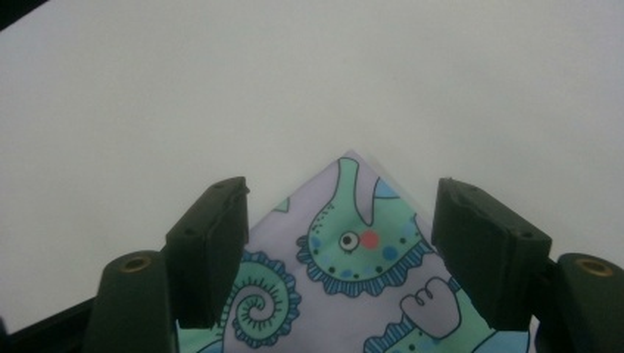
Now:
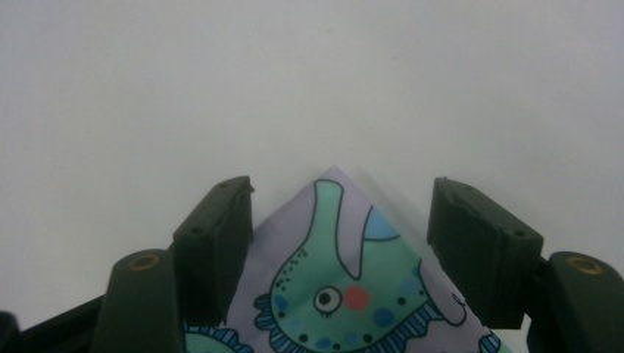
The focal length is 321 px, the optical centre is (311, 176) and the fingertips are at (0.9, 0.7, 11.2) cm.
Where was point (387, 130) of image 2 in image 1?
[391, 129]
